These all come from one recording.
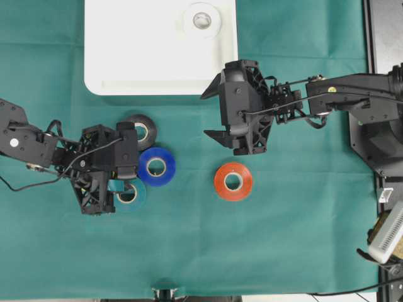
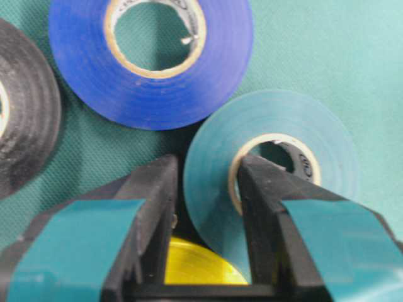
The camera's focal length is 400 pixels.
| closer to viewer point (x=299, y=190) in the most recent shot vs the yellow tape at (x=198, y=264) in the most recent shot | point (x=299, y=190) in the most recent shot |
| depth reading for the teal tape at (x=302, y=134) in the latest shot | 14.6cm |
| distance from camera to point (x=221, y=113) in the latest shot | 14.5cm |
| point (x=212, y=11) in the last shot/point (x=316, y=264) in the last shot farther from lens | point (x=212, y=11) in the last shot |
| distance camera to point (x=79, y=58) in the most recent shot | 14.2cm |
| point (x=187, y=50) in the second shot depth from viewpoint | 16.6cm |
